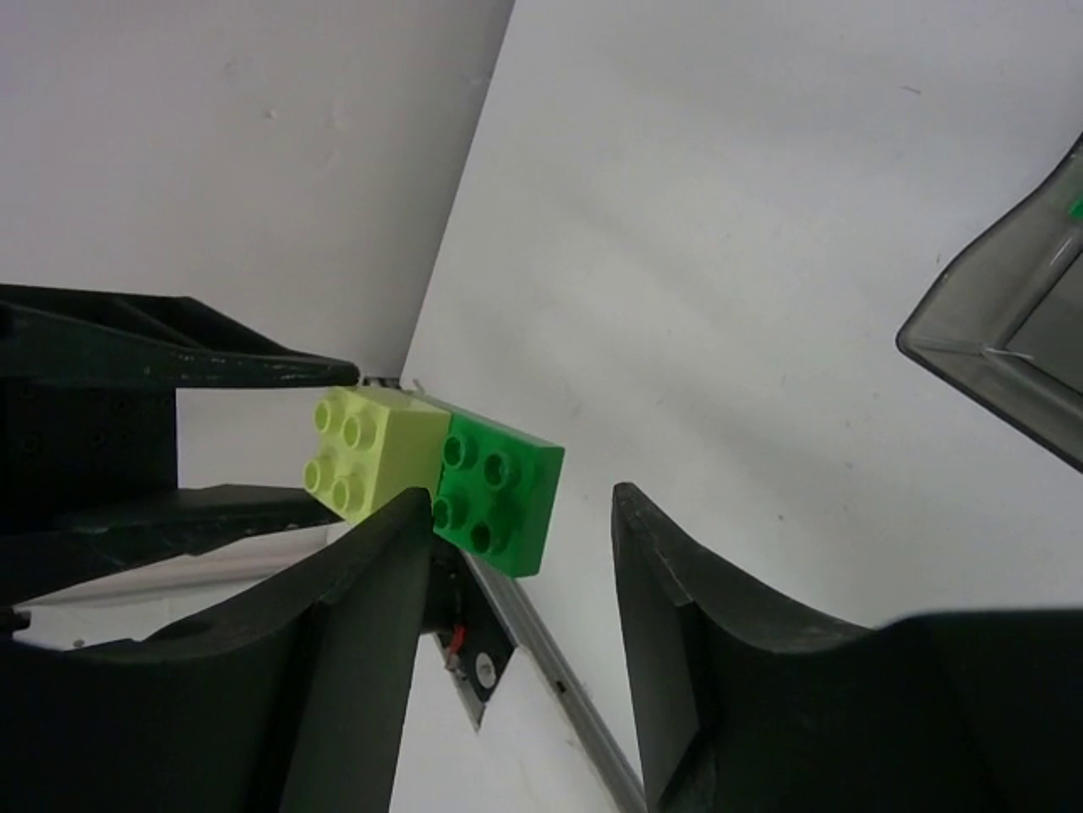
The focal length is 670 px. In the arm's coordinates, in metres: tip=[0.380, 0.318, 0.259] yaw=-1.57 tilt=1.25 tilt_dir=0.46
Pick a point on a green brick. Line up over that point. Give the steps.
Green brick: pixel (501, 473)
Where the gripper would land: (521, 497)
Gap right in the picture ~ -0.008 m
Gap up in the picture ~ 0.006 m
Picture right, in the arm's axes = (cos(yaw), sin(yaw)) = (cos(-1.57), sin(-1.57)) = (0.001, -1.000)
Picture up, in the arm's axes = (-sin(yaw), cos(yaw)) = (1.000, 0.001)
Move = gap right * picture right + gap up * picture up = -0.008 * (0.001, -1.000) + 0.006 * (1.000, 0.001) = (0.006, 0.008) m
New position = tip + move = (0.380, 0.318) + (0.006, 0.008) = (0.386, 0.326) m
Distance to move = sqrt(0.006**2 + 0.008**2) = 0.010 m
Lined up already (within 0.02 m)? 0.010 < 0.02, so yes
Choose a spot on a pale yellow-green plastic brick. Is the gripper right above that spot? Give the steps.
Pale yellow-green plastic brick: pixel (381, 436)
Where the gripper would land: (521, 497)
Gap right in the picture ~ -0.027 m
Gap up in the picture ~ 0.015 m
Picture right, in the arm's axes = (cos(yaw), sin(yaw)) = (cos(-1.57), sin(-1.57)) = (0.001, -1.000)
Picture up, in the arm's axes = (-sin(yaw), cos(yaw)) = (1.000, 0.001)
Move = gap right * picture right + gap up * picture up = -0.027 * (0.001, -1.000) + 0.015 * (1.000, 0.001) = (0.015, 0.027) m
New position = tip + move = (0.380, 0.318) + (0.015, 0.027) = (0.395, 0.345) m
Distance to move = sqrt(0.015**2 + 0.027**2) = 0.031 m
Lined up (within 0.02 m)? 0.031 >= 0.02, so no
